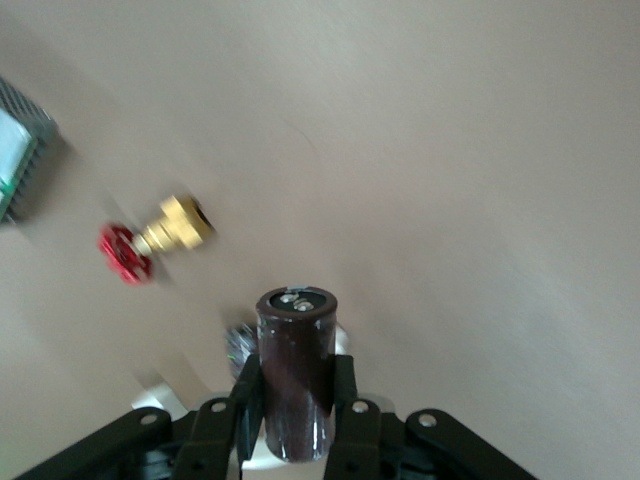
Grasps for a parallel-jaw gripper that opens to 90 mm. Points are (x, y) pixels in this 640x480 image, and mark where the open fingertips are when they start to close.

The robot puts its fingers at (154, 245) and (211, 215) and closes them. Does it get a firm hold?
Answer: No

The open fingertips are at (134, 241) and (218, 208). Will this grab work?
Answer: No

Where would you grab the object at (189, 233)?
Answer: [[157, 194], [204, 257]]

